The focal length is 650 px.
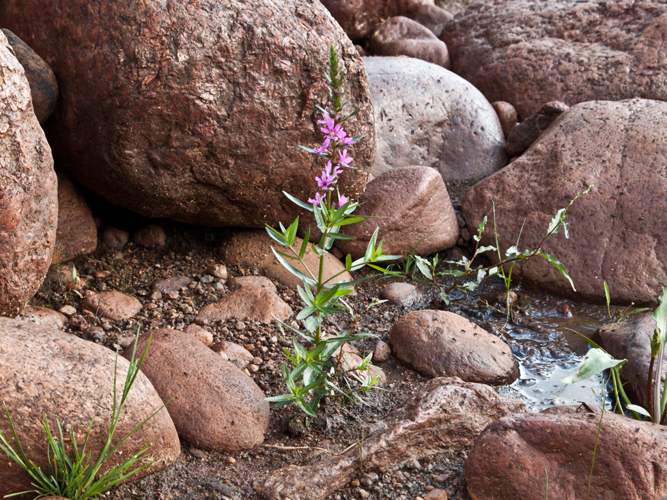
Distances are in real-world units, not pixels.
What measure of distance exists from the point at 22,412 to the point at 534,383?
6.86 feet

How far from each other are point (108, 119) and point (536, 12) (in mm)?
3744

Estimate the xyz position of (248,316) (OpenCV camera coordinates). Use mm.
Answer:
(-400, 310, 3012)

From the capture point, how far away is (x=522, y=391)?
2.86 metres

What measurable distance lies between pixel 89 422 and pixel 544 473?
4.67 feet

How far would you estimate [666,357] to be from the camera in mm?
2770

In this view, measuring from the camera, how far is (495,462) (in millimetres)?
2057

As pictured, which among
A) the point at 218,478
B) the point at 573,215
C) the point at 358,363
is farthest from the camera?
the point at 573,215

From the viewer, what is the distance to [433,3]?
6.61m

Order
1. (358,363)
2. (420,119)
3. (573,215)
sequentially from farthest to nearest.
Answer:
(420,119), (573,215), (358,363)

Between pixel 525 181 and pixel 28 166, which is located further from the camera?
pixel 525 181

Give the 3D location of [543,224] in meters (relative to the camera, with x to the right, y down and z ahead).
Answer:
(1.18, -0.15, 3.66)

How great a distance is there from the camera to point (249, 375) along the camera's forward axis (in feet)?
8.69

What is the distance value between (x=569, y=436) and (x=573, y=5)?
4145 millimetres

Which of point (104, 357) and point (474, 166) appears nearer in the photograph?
point (104, 357)

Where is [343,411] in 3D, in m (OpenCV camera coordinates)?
(0.04, 0.63, 2.52)

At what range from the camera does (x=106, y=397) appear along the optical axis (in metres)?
2.06

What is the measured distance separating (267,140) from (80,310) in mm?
1151

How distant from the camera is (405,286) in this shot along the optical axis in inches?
138

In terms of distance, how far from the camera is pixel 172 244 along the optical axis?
3.44 m

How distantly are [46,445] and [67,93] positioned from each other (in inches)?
64.4

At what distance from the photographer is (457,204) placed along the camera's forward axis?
4.16 metres

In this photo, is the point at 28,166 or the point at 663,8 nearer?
the point at 28,166
